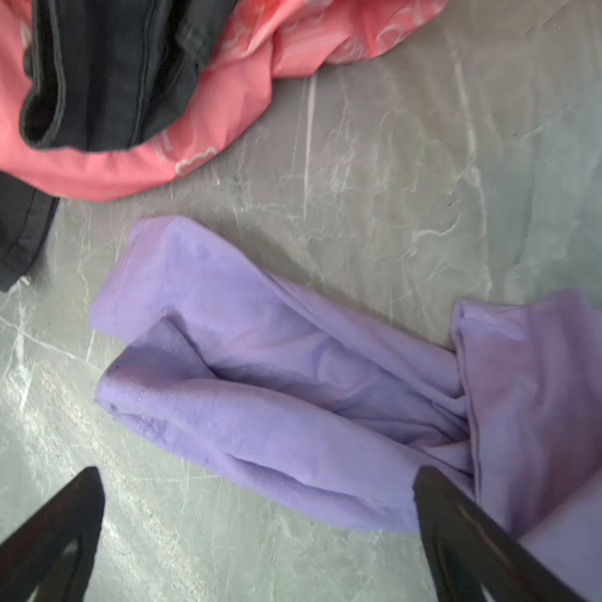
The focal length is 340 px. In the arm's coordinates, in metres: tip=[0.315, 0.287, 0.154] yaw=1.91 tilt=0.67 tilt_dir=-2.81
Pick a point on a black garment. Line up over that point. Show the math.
Black garment: at (117, 56)
Spot straight below the gripper: (254, 422)
Gap right in the picture: about -0.062 m
Gap up in the picture: about 0.160 m
Picture right, in the arm's axes = (cos(yaw), sin(yaw)) = (cos(1.91), sin(1.91)) = (-0.333, 0.943)
Picture up, in the arm's axes = (-sin(yaw), cos(yaw)) = (-0.943, -0.333)
Move = gap right * picture right + gap up * picture up = -0.062 * (-0.333, 0.943) + 0.160 * (-0.943, -0.333) = (-0.130, -0.112) m
Target = tip + move = (0.315, 0.287) + (-0.130, -0.112) = (0.185, 0.175) m
Length of the move = sqrt((-0.130)^2 + (-0.112)^2) = 0.172 m
Lined up before the move (within 0.02 m)? 0.172 >= 0.02, so no
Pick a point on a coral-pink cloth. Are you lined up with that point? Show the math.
Coral-pink cloth: at (318, 27)
Spot straight below the gripper: (254, 422)
Gap right in the picture: about 0.043 m
Gap up in the picture: about 0.236 m
Picture right, in the arm's axes = (cos(yaw), sin(yaw)) = (cos(1.91), sin(1.91)) = (-0.333, 0.943)
Picture up, in the arm's axes = (-sin(yaw), cos(yaw)) = (-0.943, -0.333)
Move = gap right * picture right + gap up * picture up = 0.043 * (-0.333, 0.943) + 0.236 * (-0.943, -0.333) = (-0.237, -0.038) m
Target = tip + move = (0.315, 0.287) + (-0.237, -0.038) = (0.078, 0.249) m
Length of the move = sqrt((-0.237)^2 + (-0.038)^2) = 0.240 m
Lined up (within 0.02 m)? 0.240 >= 0.02, so no
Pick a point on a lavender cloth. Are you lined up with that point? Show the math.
Lavender cloth: at (584, 416)
Spot straight below the gripper: (254, 422)
Gap right in the picture: about 0.192 m
Gap up in the picture: about 0.001 m
Picture right, in the arm's axes = (cos(yaw), sin(yaw)) = (cos(1.91), sin(1.91)) = (-0.333, 0.943)
Picture up, in the arm's axes = (-sin(yaw), cos(yaw)) = (-0.943, -0.333)
Move = gap right * picture right + gap up * picture up = 0.192 * (-0.333, 0.943) + 0.001 * (-0.943, -0.333) = (-0.065, 0.181) m
Target = tip + move = (0.315, 0.287) + (-0.065, 0.181) = (0.250, 0.468) m
Length of the move = sqrt((-0.065)^2 + 0.181^2) = 0.192 m
Lined up (within 0.02 m)? 0.192 >= 0.02, so no
